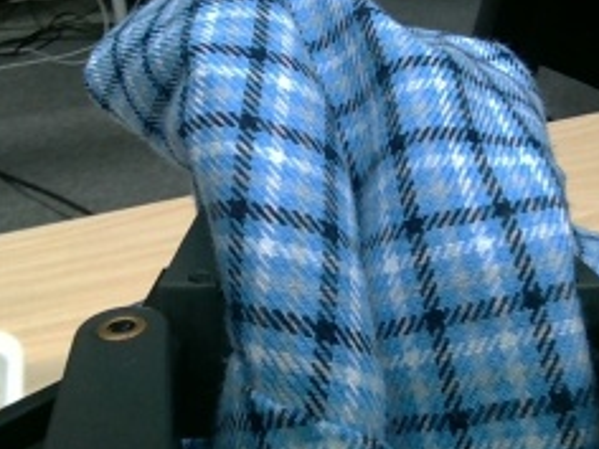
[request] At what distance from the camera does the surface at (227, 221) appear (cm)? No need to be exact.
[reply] 6
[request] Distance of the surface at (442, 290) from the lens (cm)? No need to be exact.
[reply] 6
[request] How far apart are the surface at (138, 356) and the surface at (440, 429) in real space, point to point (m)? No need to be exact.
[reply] 0.04
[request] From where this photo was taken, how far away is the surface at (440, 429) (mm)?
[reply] 62
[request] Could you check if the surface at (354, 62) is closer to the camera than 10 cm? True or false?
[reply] True.
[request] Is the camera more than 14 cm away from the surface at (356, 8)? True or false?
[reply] False.
